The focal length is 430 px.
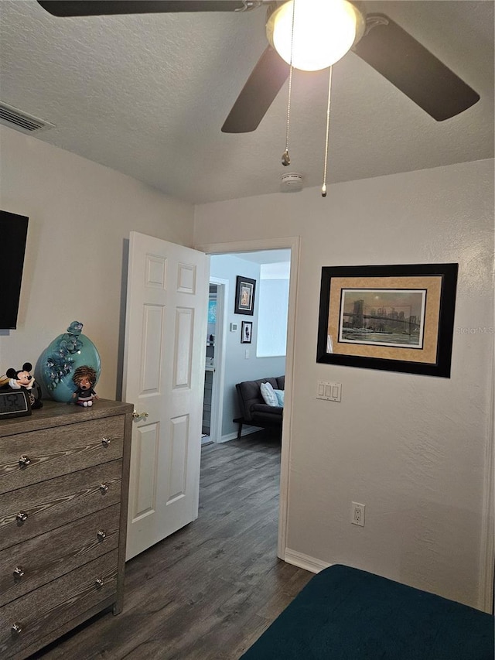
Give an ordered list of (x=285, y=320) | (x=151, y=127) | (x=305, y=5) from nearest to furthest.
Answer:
1. (x=305, y=5)
2. (x=151, y=127)
3. (x=285, y=320)

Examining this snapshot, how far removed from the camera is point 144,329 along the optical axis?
2.72m

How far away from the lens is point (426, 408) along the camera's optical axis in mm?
2385

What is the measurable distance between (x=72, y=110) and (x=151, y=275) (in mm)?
1057

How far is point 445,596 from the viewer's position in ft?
7.53

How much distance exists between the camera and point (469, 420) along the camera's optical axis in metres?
2.26

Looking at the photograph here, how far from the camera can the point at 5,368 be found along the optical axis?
85.2 inches

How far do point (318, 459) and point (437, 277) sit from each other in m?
1.32

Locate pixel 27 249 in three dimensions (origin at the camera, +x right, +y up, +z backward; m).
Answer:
(-1.16, 0.42, -2.26)

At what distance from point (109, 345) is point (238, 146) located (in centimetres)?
145

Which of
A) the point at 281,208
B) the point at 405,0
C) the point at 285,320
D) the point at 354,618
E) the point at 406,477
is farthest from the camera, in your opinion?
the point at 285,320

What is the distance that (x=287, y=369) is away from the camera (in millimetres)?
2885

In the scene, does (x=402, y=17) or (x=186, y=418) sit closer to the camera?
(x=402, y=17)

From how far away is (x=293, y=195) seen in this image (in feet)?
9.49

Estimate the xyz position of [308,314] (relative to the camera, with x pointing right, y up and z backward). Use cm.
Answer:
(40, 10, -282)

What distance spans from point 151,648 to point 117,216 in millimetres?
2376

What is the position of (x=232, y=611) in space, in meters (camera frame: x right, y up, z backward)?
(-0.08, -1.52, -2.31)

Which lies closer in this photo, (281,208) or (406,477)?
(406,477)

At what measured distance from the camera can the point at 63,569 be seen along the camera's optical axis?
6.45 ft

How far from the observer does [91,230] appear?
259 cm

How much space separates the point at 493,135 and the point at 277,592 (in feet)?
8.73

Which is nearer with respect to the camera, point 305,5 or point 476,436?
point 305,5

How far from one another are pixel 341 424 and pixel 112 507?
140 cm
